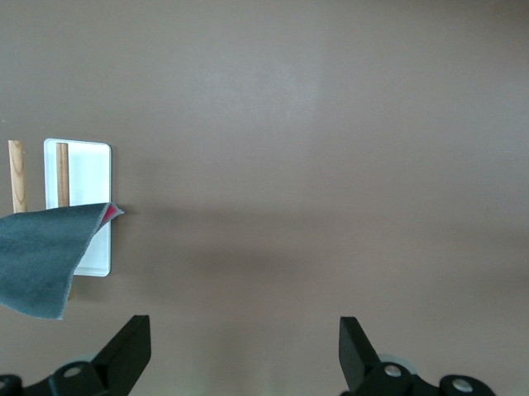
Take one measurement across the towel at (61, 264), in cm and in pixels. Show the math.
Actual size: about 16.4 cm
Edge pixels: (61, 208), (61, 318)
Apparent size = 318 - 208 = 110 px
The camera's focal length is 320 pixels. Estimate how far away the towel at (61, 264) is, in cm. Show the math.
Depth = focal length * actual size / apparent size = 320 * 16.4 / 110 = 47.7 cm
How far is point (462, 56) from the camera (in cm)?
54.8
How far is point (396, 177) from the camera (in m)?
0.582
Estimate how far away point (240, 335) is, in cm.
62.4
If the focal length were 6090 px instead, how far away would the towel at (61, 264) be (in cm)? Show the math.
Depth = focal length * actual size / apparent size = 6090 * 16.4 / 110 = 908.0 cm
